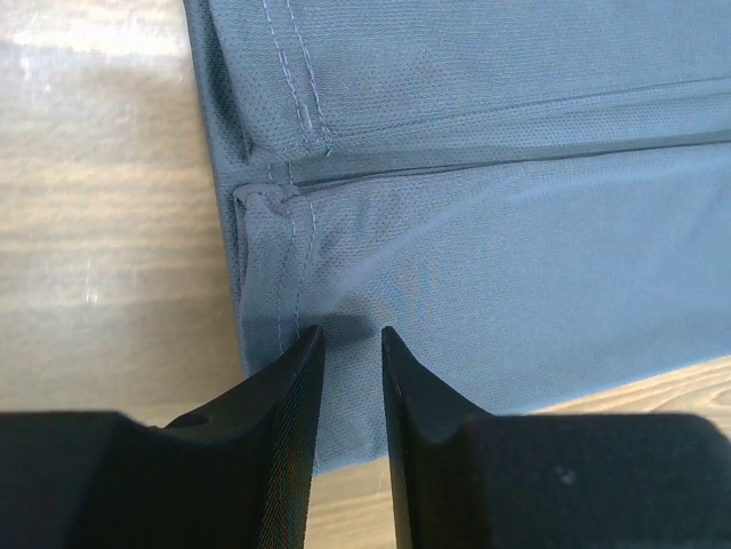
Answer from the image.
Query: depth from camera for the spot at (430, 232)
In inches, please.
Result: 6.0
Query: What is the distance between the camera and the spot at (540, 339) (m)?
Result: 0.184
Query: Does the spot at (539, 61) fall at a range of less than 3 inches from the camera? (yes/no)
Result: No.
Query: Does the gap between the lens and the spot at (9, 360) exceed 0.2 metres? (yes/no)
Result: No.
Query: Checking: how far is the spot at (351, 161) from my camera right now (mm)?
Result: 136
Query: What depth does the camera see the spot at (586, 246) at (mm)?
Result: 177
